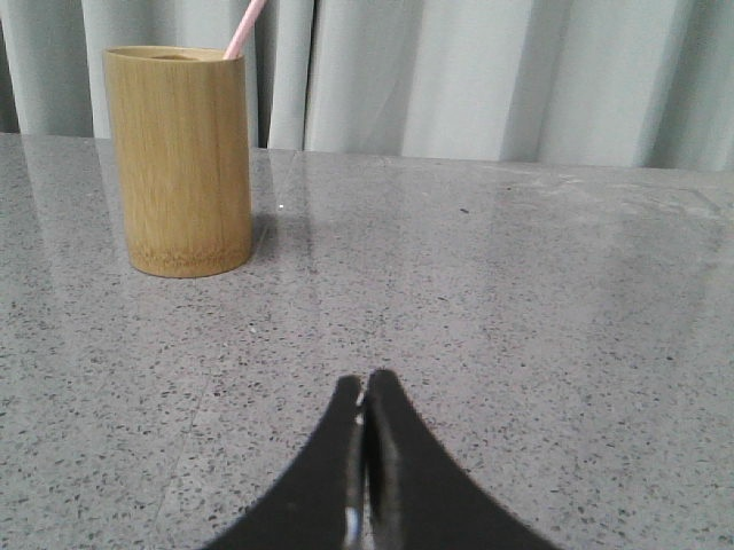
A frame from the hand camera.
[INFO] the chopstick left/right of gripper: Left.
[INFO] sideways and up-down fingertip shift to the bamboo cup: 10.6 cm to the left; 1.4 cm up.
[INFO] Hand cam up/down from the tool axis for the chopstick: Up.
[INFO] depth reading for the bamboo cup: 31.3 cm.
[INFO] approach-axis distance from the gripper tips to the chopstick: 26.6 cm.
